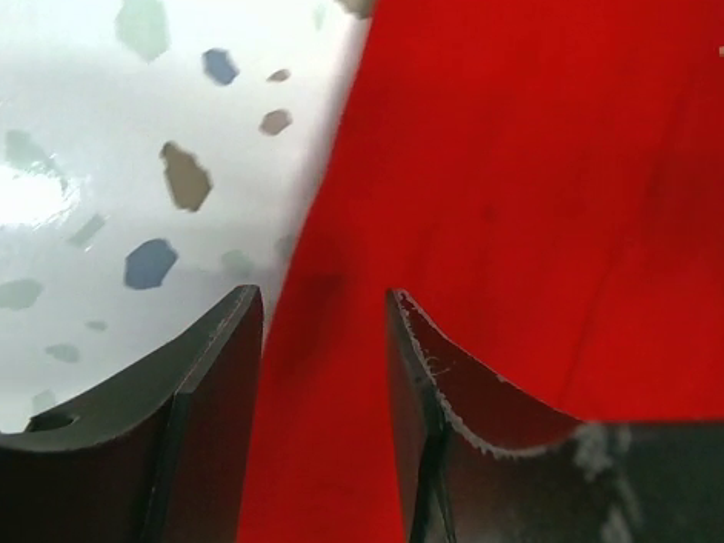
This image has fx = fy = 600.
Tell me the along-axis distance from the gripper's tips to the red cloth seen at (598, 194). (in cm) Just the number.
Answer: 5.2
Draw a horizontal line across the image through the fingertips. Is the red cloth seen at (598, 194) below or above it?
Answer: above
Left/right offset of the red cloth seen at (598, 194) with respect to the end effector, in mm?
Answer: right: 89
